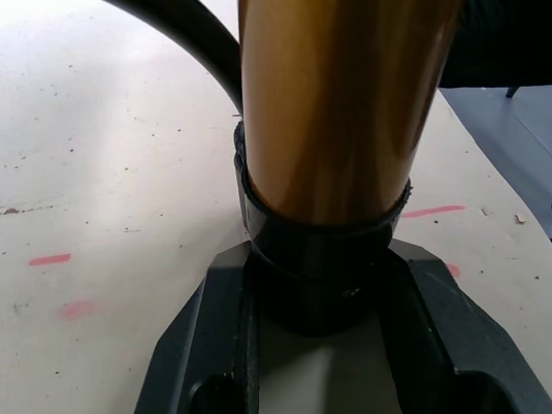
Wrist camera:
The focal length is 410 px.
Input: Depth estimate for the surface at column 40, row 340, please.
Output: Maybe 0.095 m.
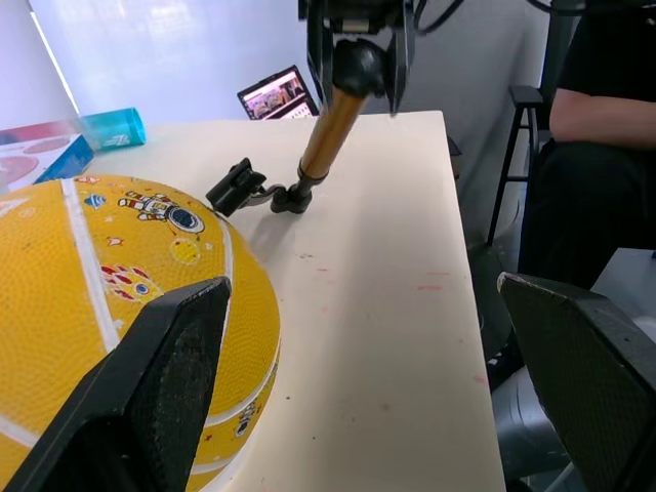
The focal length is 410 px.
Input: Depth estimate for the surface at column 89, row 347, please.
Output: Maybe 0.141 m.
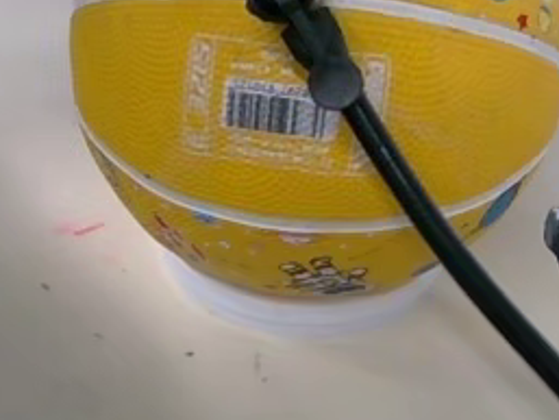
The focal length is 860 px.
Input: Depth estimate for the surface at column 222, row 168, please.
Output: Maybe 0.241 m.
